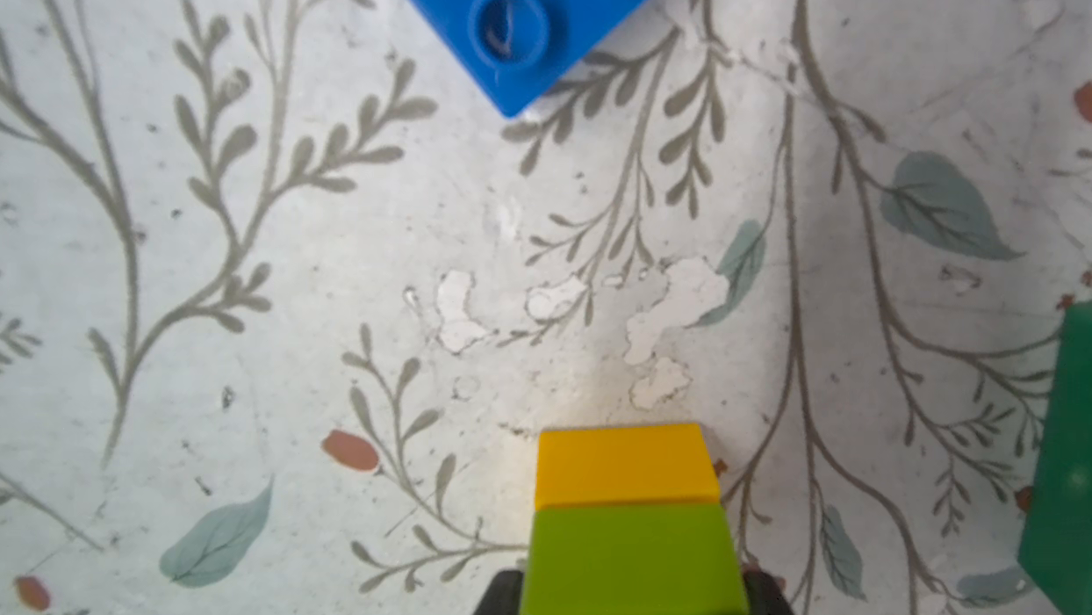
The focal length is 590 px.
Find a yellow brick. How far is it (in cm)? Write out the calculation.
Position in the image: (618, 465)
Endpoints: (537, 470), (711, 462)
Size in the image = sqrt((711 - 537)**2 + (470 - 462)**2) = 174 px
True size ~ 3.2 cm
Depth = focal length * true size / size in the image = 590 * 3.2 / 174 = 10.9 cm
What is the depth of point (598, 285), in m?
0.108
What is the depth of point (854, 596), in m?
0.141
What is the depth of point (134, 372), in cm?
10.4
